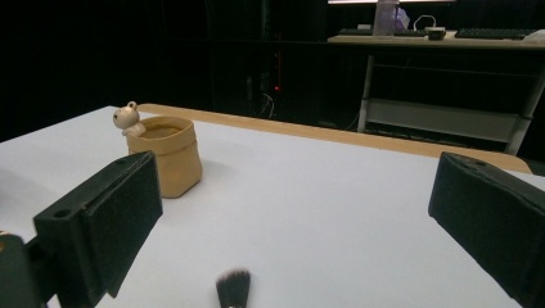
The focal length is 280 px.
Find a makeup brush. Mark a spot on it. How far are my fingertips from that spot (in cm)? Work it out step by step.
Where the fingertips would meet: pixel (293, 170), depth ~ 11.2 cm
Makeup brush: pixel (233, 281), depth ~ 21.6 cm
Ahead = object depth - fingertip depth = 21.6 - 11.2 = 10.4 cm
Right of the fingertips ~ -3.9 cm
Down from the fingertips ~ 9.3 cm
Total distance = sqrt(ahead**2 + right**2 + down**2) = sqrt(10.4**2 + (-3.9)**2 + 9.3**2) = 14.5 cm
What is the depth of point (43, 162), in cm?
41.5
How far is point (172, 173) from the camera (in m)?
0.31
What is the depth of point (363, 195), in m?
0.32
